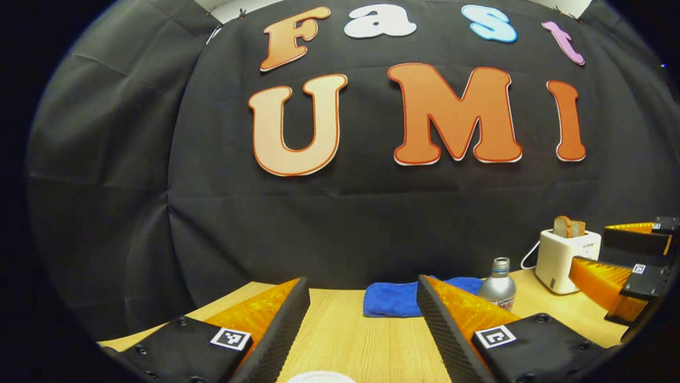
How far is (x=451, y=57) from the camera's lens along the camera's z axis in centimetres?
48.8

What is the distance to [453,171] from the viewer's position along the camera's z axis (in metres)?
0.53

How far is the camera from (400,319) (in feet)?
1.38

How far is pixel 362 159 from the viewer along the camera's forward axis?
1.902 ft

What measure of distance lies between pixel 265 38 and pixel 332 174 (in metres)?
0.67

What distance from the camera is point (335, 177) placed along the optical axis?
0.60m

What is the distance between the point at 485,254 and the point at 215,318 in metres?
0.66

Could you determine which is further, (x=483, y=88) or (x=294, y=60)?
(x=294, y=60)

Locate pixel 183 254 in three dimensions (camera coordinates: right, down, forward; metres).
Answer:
(-0.564, 0.256, 0.633)

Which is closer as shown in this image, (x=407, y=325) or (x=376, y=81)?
(x=407, y=325)

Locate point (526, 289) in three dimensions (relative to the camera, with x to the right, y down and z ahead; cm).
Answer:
(48.6, 30.3, 38.6)

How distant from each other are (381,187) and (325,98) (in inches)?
12.86

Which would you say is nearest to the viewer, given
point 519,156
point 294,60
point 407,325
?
point 407,325

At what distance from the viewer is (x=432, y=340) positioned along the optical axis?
1.020 feet

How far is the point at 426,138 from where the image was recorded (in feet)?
1.72

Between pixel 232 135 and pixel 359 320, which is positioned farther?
pixel 232 135

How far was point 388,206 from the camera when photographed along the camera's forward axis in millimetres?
576

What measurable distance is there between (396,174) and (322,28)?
0.62 meters

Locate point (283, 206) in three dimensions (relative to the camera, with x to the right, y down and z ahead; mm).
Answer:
(-165, 49, 638)

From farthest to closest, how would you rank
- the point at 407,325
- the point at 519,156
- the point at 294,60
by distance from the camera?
the point at 294,60 → the point at 519,156 → the point at 407,325

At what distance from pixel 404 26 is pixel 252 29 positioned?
614 millimetres

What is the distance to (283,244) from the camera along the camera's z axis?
0.65m

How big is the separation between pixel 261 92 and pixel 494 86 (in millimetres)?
713
